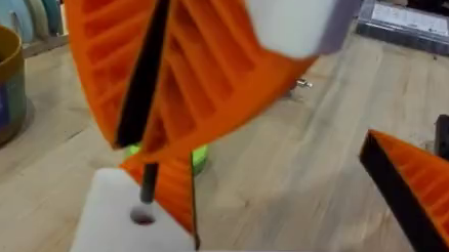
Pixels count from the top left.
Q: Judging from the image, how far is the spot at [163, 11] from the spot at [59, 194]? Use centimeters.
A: 29.1 centimetres.
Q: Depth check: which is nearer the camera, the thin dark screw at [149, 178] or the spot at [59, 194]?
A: The thin dark screw at [149, 178].
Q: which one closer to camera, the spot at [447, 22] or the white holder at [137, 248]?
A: The white holder at [137, 248].
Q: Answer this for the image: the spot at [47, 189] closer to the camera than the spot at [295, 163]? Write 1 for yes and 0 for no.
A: 1
